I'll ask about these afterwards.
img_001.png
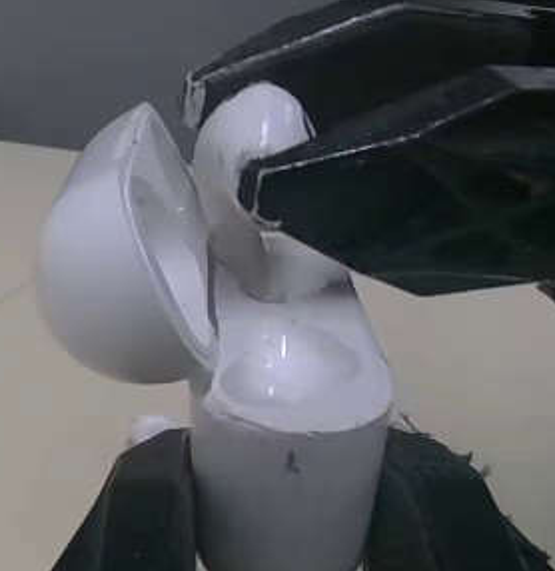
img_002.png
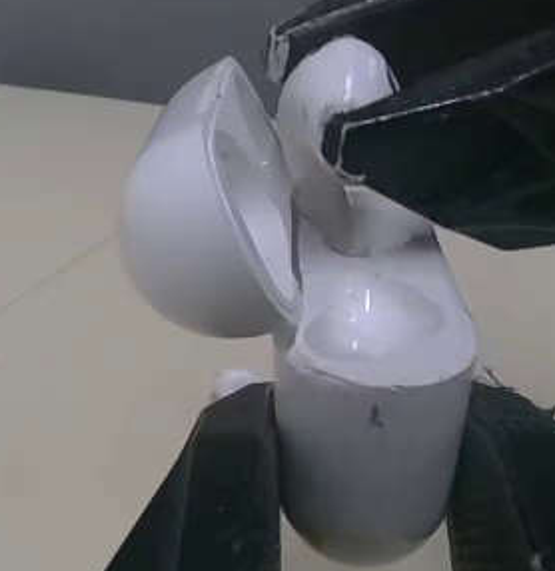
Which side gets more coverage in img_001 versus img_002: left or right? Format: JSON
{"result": "right"}

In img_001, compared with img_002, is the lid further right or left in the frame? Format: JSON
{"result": "left"}

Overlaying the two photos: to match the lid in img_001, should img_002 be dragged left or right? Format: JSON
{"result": "left"}

